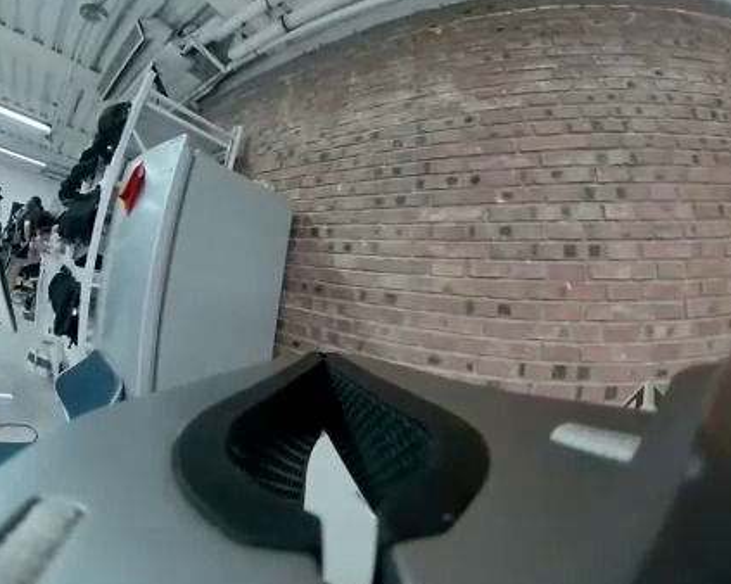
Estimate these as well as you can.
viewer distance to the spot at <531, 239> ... 71.6cm
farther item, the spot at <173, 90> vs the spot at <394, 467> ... the spot at <173, 90>
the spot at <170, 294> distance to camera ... 55.9cm
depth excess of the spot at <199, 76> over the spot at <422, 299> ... 32.9cm
